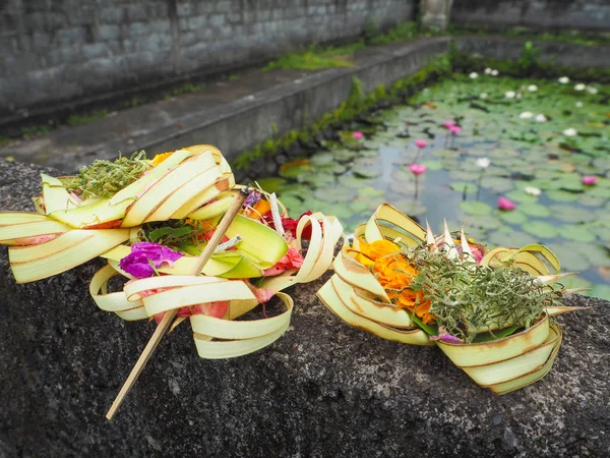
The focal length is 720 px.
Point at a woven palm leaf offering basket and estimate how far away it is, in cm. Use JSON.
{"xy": [452, 298], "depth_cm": 44.0}
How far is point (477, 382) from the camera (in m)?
0.424
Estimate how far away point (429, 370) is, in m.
0.446
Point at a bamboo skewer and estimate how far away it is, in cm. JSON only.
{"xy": [175, 310], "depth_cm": 44.4}
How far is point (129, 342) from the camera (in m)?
0.528
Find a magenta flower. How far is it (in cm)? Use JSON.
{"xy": [147, 259], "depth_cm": 47.0}
